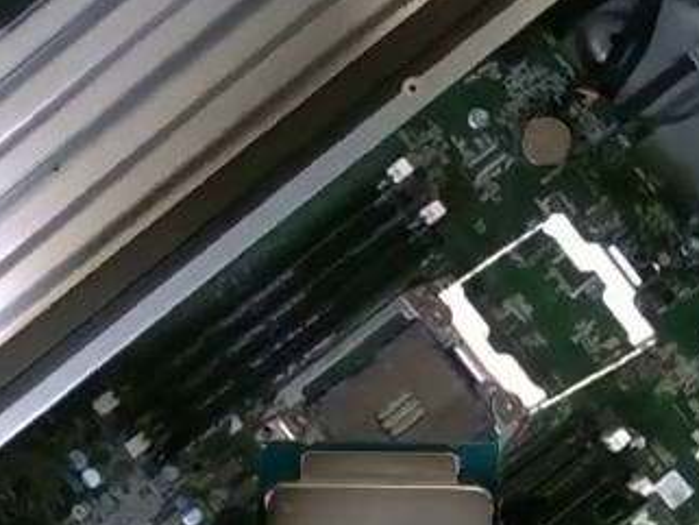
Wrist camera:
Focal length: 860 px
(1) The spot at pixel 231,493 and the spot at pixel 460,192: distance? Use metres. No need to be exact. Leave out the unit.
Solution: 0.15
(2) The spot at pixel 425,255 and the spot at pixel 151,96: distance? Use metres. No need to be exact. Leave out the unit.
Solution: 0.14
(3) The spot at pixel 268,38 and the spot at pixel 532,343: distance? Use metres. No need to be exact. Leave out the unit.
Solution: 0.17
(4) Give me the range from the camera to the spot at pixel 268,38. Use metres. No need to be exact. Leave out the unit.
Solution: 0.37
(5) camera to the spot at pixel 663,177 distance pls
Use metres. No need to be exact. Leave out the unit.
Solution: 0.36
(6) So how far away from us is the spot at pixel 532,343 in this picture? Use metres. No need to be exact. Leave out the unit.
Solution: 0.35
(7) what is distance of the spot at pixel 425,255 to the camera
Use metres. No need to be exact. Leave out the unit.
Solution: 0.35
